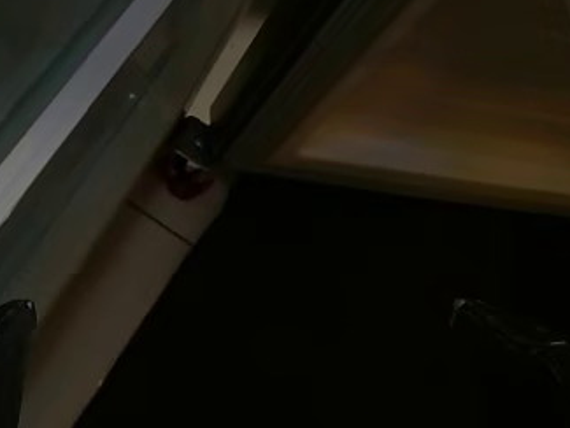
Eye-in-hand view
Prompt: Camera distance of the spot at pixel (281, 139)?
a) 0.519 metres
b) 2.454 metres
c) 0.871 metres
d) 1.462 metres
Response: a)

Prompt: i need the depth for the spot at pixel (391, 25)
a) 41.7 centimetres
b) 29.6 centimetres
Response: a)

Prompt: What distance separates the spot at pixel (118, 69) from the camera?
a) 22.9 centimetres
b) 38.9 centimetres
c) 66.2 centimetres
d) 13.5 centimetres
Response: a)

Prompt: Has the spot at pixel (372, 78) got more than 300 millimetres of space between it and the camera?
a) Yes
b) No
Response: a)

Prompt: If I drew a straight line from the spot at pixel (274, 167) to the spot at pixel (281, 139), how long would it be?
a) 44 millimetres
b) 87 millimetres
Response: a)

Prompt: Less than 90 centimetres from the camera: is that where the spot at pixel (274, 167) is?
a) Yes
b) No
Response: a)

